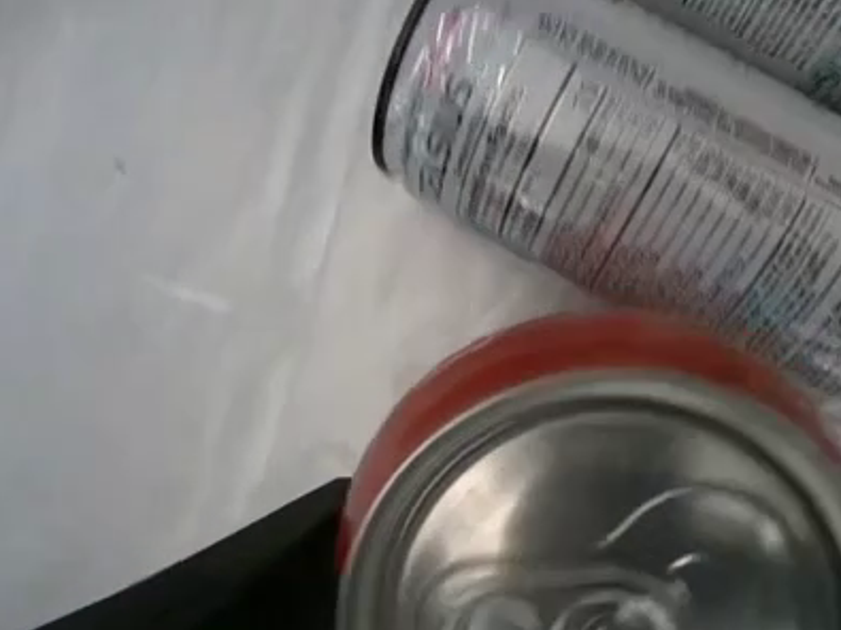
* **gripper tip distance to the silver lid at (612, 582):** 4 cm
